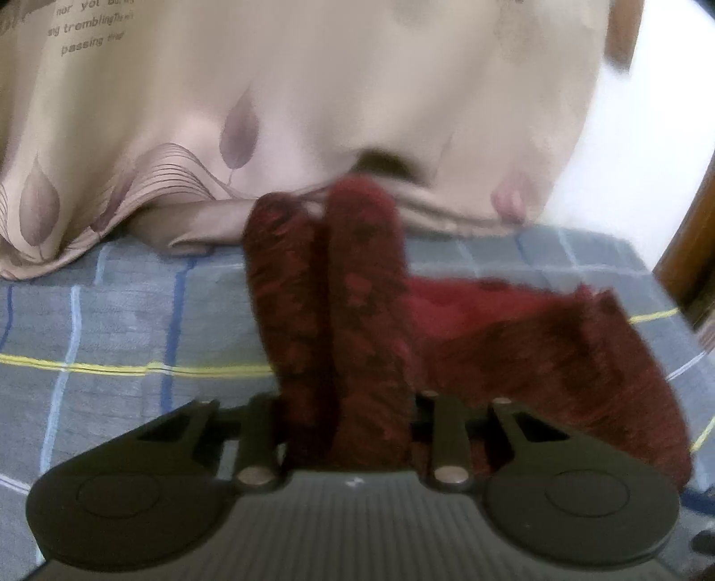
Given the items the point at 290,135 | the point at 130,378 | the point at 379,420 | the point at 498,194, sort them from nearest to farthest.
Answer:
the point at 379,420, the point at 130,378, the point at 290,135, the point at 498,194

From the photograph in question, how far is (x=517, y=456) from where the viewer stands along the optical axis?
0.203ft

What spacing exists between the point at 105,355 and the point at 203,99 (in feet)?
0.831

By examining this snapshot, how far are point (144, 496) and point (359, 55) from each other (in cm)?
31.1

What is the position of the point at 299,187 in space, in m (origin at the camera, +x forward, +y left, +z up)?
(0.323, 0.059, 0.111)

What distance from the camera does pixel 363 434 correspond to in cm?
9.0

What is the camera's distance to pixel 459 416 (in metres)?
0.086

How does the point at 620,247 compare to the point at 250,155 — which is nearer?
the point at 250,155

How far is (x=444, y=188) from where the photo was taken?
39.5 cm

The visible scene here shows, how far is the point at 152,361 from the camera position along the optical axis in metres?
0.220

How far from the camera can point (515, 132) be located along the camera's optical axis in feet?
1.149

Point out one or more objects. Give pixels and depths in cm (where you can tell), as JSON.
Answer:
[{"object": "dark red knitted garment", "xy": [358, 322]}, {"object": "beige curtain", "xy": [313, 90], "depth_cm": 25.9}]

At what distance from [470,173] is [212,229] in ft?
1.025

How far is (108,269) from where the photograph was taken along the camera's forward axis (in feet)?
0.876

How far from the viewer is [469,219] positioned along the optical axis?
0.413 meters

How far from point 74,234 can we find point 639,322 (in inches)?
28.55

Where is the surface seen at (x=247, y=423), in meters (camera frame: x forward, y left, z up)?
(0.082, 0.030, -0.034)

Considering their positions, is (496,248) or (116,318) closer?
(116,318)
